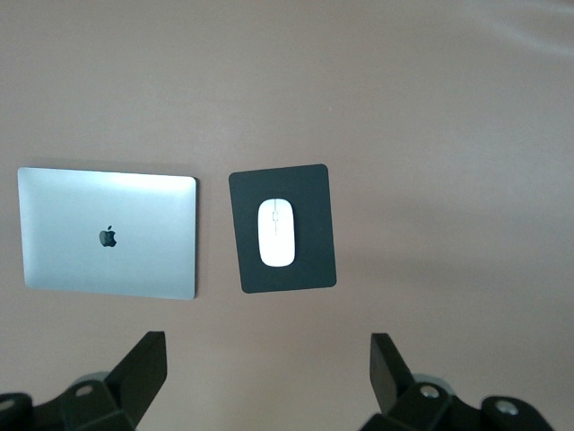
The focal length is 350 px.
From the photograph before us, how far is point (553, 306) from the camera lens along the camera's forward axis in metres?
0.588

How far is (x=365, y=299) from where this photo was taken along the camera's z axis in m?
0.599

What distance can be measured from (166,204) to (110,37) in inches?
10.99

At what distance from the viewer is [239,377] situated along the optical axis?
24.78 inches

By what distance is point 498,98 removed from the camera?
1.782 feet

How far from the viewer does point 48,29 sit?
1.811 ft

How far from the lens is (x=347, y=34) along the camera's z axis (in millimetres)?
538

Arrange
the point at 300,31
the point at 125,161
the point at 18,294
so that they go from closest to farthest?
the point at 300,31 < the point at 125,161 < the point at 18,294

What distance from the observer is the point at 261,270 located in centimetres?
59.9

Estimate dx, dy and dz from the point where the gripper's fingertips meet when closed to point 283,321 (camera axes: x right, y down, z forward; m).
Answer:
(0.000, 0.116, 0.446)

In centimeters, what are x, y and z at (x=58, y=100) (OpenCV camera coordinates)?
(-38.1, -19.6, 56.8)

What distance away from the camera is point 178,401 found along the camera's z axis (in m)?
0.641

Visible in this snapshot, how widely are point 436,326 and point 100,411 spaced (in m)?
0.610

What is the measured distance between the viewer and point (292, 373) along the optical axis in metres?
0.625

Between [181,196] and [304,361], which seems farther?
[304,361]

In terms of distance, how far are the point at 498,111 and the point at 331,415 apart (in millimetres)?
594

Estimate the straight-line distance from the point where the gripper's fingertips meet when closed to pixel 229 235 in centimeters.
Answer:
43.9

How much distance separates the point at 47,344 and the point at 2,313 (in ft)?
0.315

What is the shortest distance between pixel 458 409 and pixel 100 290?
0.638 meters

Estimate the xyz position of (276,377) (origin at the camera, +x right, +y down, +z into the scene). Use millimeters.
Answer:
(-24, 286, 627)

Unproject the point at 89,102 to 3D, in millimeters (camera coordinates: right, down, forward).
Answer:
(-330, -192, 567)

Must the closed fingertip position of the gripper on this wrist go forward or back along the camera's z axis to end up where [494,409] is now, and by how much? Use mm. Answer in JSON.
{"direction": "back", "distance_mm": 70}

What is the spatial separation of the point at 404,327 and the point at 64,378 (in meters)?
0.631

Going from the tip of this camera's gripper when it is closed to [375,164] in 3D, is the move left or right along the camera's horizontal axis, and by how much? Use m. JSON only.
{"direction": "right", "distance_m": 0.149}

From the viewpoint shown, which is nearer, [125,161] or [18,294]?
[125,161]

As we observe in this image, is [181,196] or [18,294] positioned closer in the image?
[181,196]

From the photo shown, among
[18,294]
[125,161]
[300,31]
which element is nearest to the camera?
[300,31]
